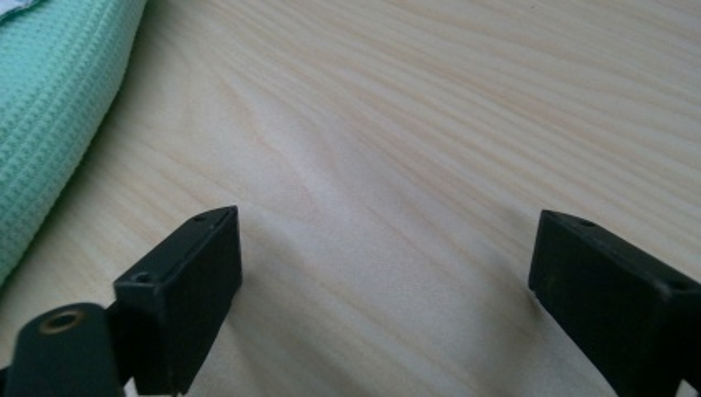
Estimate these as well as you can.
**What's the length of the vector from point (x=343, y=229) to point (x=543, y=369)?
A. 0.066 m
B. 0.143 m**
A

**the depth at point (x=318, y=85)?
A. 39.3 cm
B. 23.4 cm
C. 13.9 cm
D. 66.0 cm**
C

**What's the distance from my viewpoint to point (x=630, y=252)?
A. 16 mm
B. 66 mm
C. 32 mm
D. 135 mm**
B

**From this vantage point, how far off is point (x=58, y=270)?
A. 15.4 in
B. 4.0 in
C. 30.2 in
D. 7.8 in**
B

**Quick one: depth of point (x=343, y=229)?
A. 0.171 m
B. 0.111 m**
B

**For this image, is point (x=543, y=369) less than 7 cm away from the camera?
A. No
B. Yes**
A

